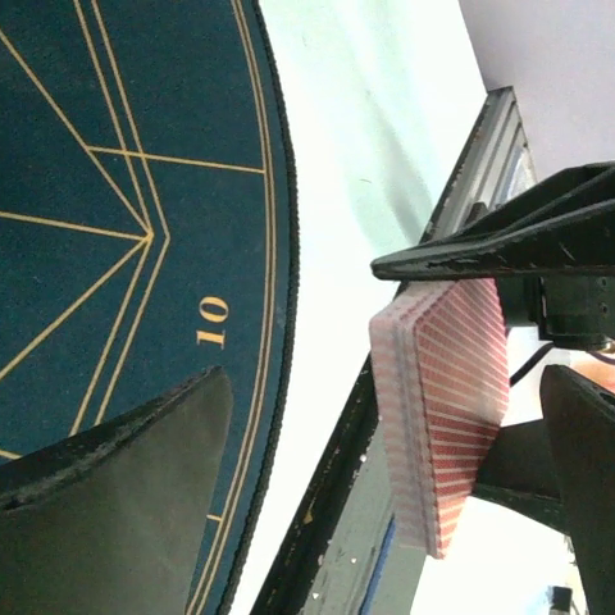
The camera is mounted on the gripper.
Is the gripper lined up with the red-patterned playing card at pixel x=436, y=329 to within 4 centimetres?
yes

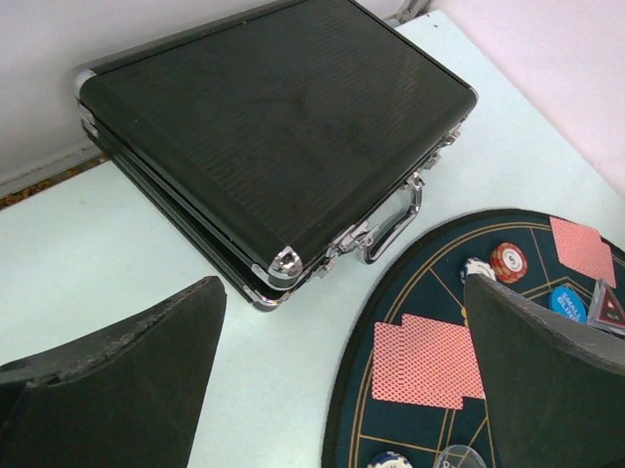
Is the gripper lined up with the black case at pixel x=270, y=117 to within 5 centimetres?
no

